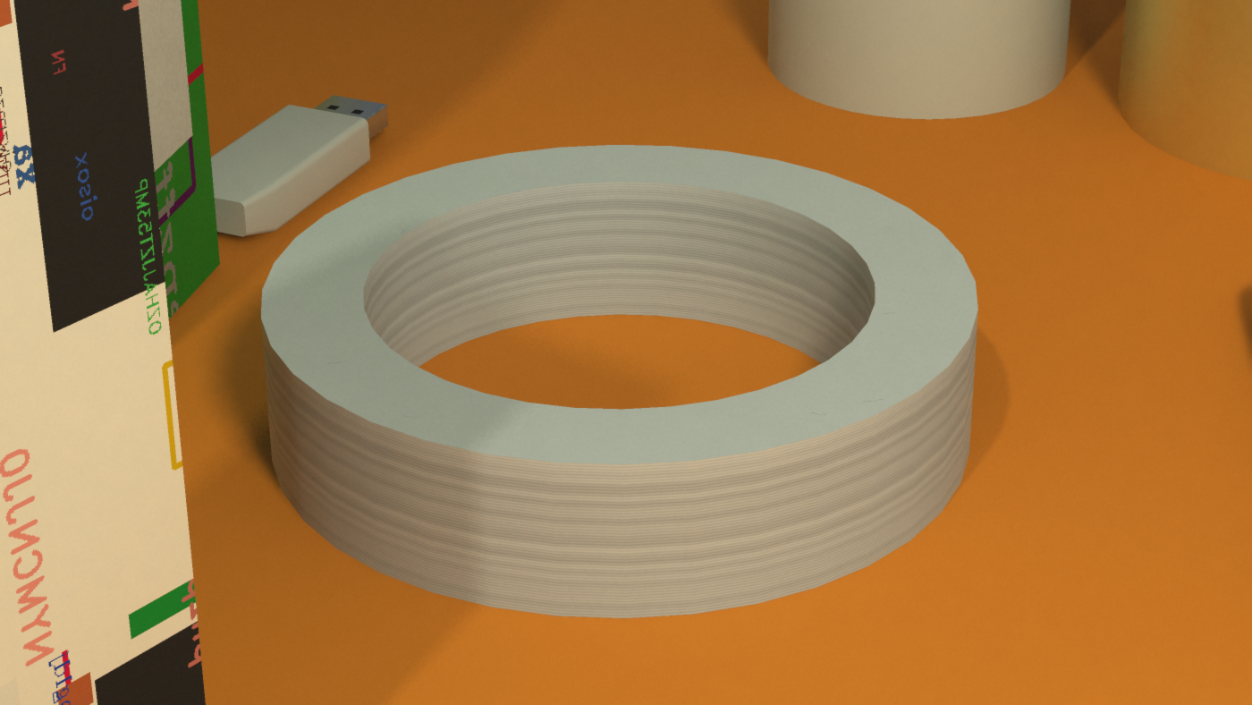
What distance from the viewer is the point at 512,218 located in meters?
0.43

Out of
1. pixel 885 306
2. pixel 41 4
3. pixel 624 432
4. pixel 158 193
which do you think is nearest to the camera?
pixel 41 4

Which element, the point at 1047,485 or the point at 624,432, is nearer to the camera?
the point at 624,432

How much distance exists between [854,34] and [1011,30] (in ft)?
0.10

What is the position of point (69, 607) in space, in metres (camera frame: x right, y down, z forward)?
(-0.058, 0.027, 0.279)

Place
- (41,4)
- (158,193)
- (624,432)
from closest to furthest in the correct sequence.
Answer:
(41,4)
(624,432)
(158,193)

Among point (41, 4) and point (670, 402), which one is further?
point (670, 402)

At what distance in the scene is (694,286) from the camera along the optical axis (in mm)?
437

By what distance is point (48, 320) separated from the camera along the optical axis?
0.870 feet

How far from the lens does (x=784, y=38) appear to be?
0.53m

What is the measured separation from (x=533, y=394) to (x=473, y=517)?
6.1cm

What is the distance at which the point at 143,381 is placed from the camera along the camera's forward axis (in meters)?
0.28

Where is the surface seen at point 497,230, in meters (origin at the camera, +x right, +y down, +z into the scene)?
(-0.021, -0.020, 0.428)

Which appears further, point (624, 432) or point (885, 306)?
point (885, 306)

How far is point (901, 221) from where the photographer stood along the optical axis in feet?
1.37

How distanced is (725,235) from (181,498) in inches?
6.30

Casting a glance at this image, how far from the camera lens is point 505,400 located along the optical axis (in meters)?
0.37

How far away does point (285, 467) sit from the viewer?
387 millimetres

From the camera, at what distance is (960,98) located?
1.683 ft

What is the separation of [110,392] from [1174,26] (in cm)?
27.1

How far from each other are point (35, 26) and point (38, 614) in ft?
0.20

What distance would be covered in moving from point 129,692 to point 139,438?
0.03 metres

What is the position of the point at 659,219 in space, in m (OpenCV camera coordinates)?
(0.005, -0.022, 0.433)
